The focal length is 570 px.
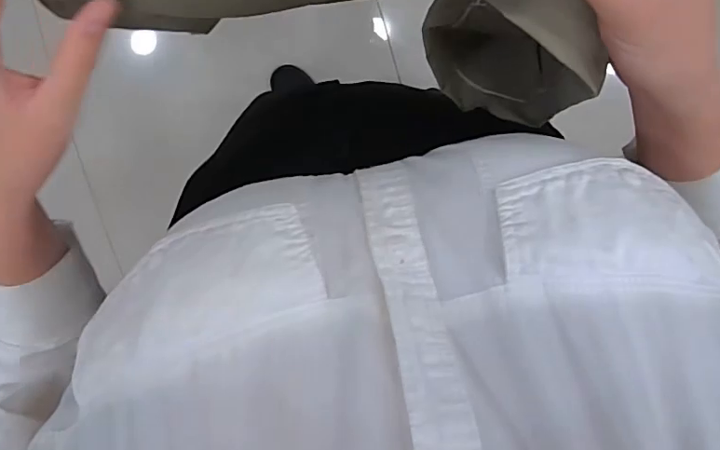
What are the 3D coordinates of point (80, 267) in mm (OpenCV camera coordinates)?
(-161, 29, 304)

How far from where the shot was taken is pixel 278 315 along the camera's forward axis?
184mm

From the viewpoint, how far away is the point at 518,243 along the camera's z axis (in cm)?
18.5

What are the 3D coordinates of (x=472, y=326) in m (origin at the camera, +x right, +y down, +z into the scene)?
(0.038, 0.034, 0.186)

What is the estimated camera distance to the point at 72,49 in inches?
7.58

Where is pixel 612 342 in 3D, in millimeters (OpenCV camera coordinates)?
(81, 39, 168)

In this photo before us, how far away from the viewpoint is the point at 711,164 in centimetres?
25.1

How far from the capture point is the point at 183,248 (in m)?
0.202

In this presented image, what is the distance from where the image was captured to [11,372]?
0.284 metres

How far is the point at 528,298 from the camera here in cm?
18.1

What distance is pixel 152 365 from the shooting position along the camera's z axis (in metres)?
0.184

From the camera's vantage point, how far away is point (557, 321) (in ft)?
0.575
